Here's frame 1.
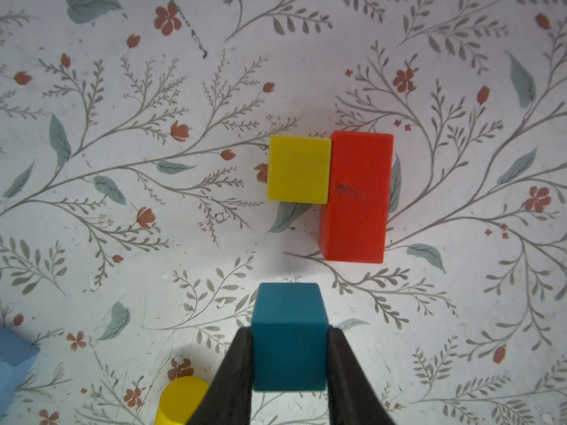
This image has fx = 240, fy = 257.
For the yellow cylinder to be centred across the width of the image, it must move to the right.
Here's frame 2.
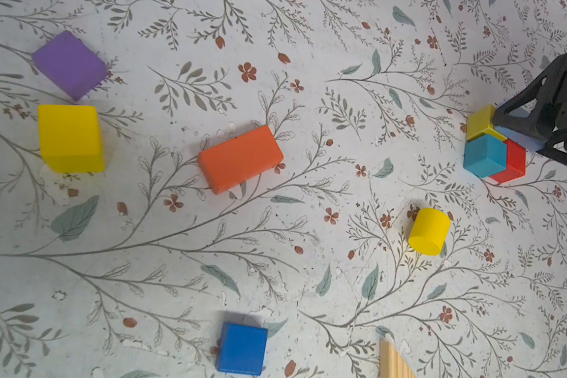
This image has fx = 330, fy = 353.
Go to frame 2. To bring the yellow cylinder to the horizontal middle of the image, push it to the left.
